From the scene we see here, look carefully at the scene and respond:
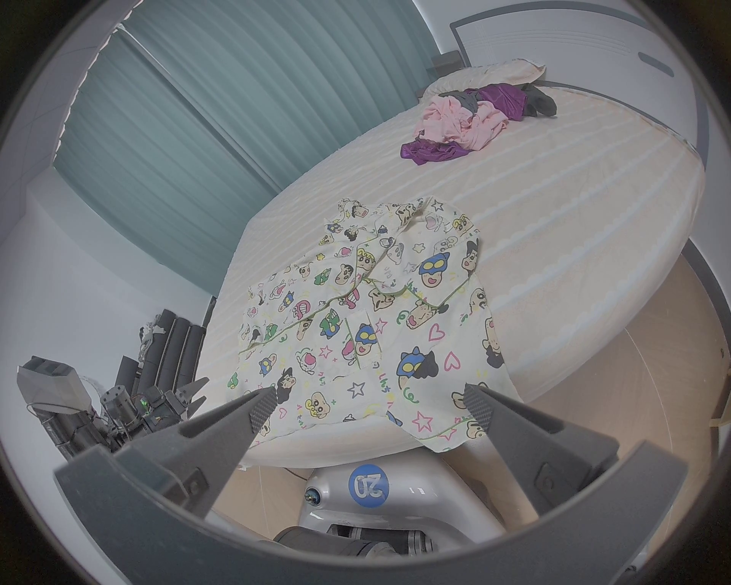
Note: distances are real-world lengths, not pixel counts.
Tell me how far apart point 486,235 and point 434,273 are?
122 millimetres

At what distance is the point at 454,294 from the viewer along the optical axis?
0.255 meters

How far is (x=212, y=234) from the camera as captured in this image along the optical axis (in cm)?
163.2

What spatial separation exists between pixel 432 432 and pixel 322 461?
0.751ft

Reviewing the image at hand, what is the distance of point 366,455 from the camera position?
0.804ft

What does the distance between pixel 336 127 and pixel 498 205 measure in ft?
5.013

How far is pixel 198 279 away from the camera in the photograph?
1941 millimetres

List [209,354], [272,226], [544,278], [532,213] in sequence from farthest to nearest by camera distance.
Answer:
[272,226]
[209,354]
[532,213]
[544,278]

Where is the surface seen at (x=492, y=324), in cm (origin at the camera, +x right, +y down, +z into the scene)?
(15.1, 3.7, 20.9)

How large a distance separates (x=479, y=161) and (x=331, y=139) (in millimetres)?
1387

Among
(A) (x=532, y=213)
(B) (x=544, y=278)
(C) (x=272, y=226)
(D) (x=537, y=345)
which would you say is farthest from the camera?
(C) (x=272, y=226)

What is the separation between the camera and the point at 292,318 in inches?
16.21

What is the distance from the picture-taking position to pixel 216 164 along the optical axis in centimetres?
118.1

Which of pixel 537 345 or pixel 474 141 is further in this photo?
pixel 474 141

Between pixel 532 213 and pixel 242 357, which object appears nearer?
pixel 532 213

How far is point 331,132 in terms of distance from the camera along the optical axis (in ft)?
4.115

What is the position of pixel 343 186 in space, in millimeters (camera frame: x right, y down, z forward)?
(-83, -399, 679)

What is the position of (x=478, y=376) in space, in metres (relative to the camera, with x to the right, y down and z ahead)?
(0.125, 0.092, 0.189)

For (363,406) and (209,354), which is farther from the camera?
(209,354)

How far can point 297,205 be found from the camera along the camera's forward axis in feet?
2.760

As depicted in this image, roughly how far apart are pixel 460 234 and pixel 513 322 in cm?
16.0

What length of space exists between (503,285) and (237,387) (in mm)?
567

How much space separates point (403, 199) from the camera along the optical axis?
0.440m
